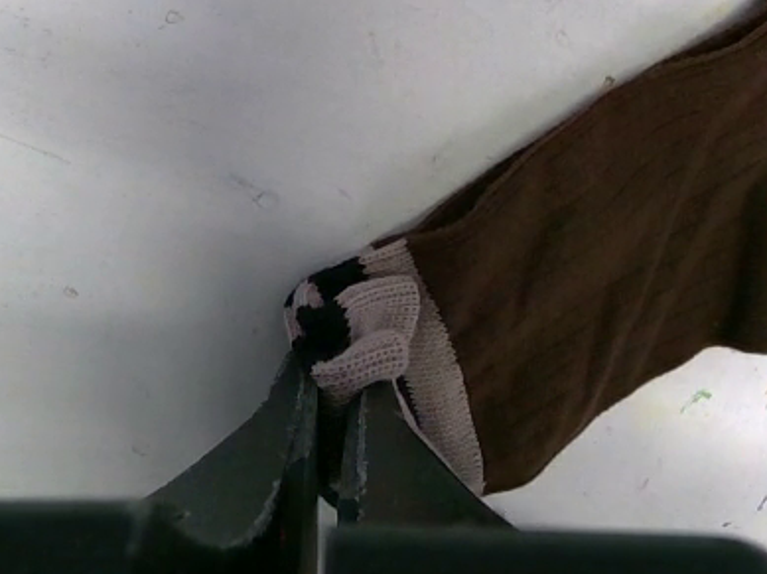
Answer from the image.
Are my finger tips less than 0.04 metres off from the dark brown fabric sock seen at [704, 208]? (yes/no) no
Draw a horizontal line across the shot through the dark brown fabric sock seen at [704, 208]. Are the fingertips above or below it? below
